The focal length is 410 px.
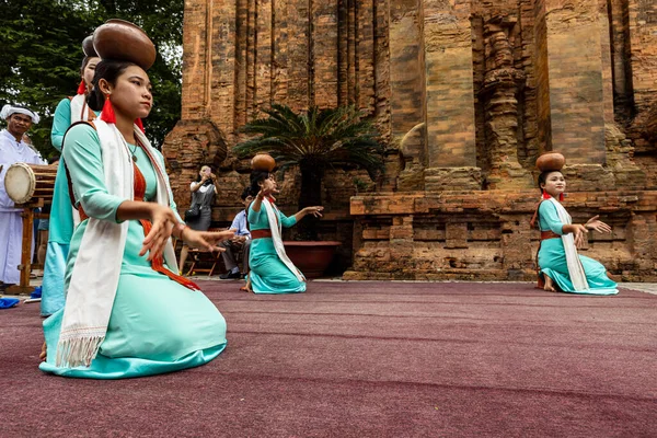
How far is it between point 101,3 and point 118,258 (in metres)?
17.4

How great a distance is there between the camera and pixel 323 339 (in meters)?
2.43

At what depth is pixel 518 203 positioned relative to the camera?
642 centimetres

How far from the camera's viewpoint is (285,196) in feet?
30.4

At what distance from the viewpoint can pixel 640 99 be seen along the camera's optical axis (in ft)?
26.5

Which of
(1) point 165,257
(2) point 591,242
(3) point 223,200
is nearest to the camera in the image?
(1) point 165,257

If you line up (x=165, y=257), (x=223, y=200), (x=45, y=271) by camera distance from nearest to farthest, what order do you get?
(x=165, y=257) → (x=45, y=271) → (x=223, y=200)

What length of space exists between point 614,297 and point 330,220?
5332 mm

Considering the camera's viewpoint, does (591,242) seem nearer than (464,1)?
Yes

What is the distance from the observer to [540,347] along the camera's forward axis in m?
2.25

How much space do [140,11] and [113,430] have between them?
18589mm

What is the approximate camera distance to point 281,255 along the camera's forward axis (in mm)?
5051

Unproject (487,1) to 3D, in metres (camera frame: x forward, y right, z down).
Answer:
(8.51, 3.34, -4.55)

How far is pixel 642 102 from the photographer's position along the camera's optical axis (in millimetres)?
8062

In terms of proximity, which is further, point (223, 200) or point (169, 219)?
point (223, 200)

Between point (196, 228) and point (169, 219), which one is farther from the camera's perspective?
point (196, 228)

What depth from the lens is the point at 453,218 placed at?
6.66 m

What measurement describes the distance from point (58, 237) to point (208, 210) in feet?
17.1

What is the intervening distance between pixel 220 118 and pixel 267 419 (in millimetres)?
9697

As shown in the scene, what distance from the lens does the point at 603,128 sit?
23.1 ft

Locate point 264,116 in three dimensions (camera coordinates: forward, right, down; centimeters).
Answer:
(1011, -159, -255)

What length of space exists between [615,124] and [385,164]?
4550 millimetres

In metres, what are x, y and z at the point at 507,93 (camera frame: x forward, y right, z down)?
(8.02, 3.53, -2.47)
